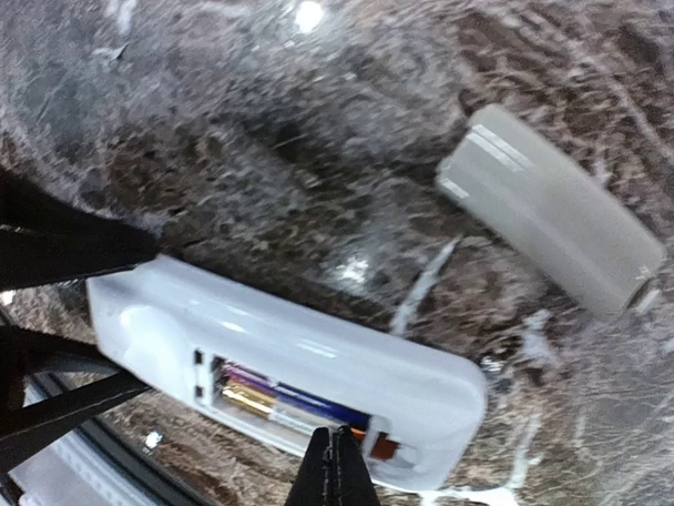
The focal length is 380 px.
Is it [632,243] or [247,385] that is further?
[247,385]

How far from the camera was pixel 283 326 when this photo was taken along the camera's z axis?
9.3 cm

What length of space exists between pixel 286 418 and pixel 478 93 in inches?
3.83

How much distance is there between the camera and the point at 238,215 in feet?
0.344

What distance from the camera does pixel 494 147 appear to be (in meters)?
0.077

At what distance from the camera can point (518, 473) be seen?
10.5 centimetres

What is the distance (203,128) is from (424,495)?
145 mm

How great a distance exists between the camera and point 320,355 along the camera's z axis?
3.58 inches

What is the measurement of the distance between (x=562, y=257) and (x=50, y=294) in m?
0.211

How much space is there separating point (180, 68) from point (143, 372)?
97mm

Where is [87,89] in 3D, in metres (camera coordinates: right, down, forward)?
(-0.091, -0.059, 0.109)

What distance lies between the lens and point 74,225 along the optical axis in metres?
0.096

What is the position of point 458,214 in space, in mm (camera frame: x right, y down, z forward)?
(29, -9, 87)

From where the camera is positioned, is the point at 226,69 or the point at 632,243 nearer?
the point at 632,243

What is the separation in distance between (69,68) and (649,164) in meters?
0.189

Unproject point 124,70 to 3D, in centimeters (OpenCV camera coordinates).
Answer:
(-7.0, -6.0, 10.2)

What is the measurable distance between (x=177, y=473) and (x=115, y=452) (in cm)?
5.5

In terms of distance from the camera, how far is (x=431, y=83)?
79 millimetres

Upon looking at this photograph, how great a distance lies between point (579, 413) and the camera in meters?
0.092

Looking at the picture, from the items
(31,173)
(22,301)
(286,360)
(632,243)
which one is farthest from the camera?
(22,301)

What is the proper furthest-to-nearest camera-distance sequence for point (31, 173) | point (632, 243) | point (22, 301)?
point (22, 301) → point (31, 173) → point (632, 243)

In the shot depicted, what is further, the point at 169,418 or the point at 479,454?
the point at 169,418

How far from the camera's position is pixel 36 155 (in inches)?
5.03
